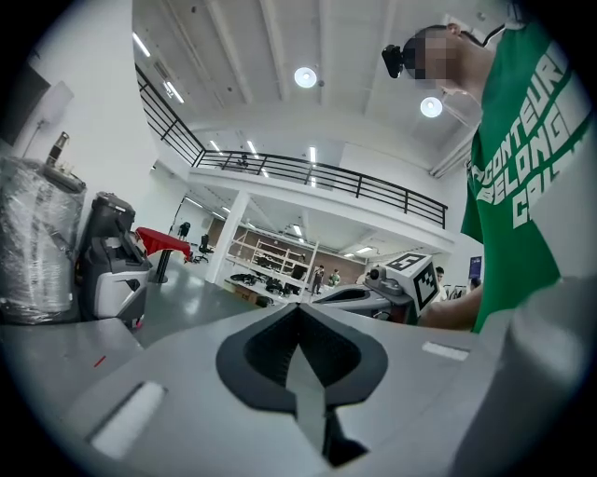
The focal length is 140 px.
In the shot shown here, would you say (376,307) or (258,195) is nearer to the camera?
(376,307)

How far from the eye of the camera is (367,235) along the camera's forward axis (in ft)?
12.502

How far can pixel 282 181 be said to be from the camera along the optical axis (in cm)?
309.3

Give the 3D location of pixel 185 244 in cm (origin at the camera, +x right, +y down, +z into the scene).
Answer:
(-205.8, 13.4, 219.0)

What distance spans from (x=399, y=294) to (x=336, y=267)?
24.934 ft

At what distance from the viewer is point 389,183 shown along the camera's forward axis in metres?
3.108

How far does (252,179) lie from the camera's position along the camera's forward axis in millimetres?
3196

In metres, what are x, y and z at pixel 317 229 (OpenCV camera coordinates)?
(0.753, -0.288, 5.240)

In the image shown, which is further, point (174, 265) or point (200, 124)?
point (200, 124)

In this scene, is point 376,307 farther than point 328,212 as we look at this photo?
No

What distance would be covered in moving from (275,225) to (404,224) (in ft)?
17.955

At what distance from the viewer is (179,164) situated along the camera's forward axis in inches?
124.54

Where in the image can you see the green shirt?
[522, 177]

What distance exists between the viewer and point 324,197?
2.940 meters

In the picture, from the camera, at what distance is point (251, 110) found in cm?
417.6

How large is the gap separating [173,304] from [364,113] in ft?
21.265

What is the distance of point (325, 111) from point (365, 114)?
1.293 m

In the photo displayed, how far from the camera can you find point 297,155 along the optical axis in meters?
5.893
